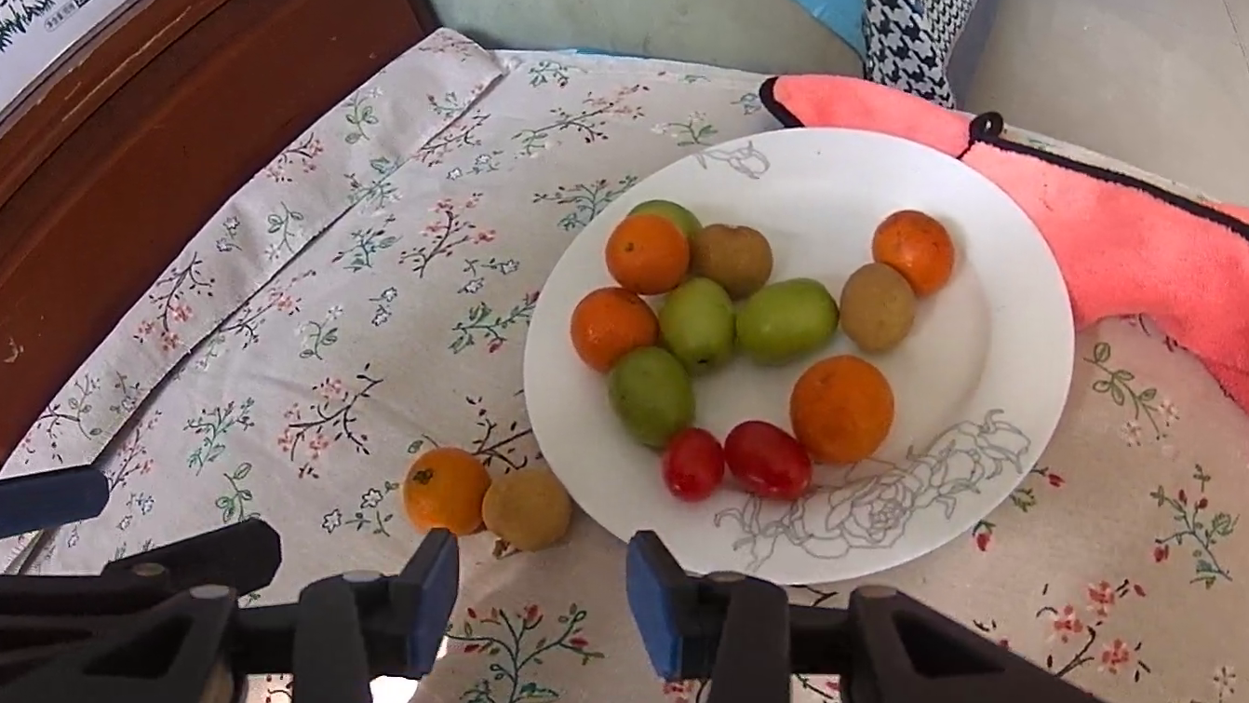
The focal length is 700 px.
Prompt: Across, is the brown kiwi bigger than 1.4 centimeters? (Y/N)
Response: Y

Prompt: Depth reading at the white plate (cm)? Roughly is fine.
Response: 19

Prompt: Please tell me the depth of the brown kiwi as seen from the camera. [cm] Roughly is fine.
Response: 22

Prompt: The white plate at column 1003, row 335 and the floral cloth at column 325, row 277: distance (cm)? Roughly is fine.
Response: 33

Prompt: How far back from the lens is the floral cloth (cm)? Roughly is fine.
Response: 37

